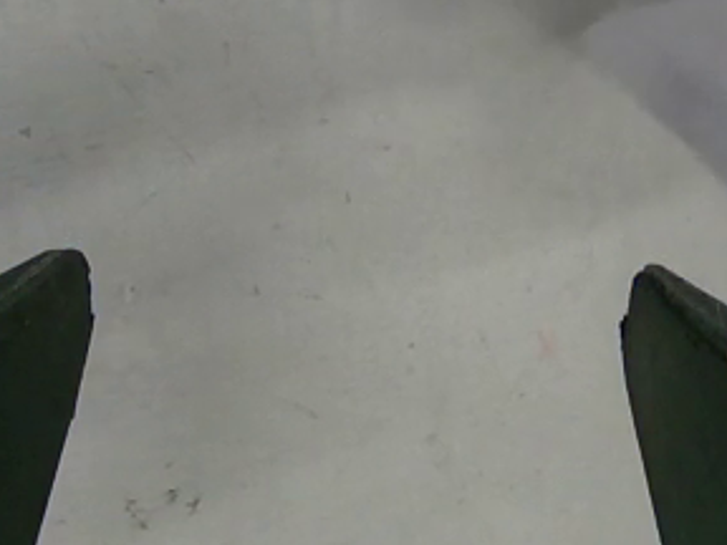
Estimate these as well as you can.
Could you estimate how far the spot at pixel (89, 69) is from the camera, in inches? 10.4 in
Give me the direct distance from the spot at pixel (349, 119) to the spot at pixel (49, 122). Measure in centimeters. 8.8 cm
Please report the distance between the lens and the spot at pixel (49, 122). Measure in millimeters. 262 mm
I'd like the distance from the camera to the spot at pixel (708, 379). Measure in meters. 0.111 m
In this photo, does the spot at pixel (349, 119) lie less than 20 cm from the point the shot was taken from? No
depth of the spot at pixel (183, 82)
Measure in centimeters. 27.5 cm
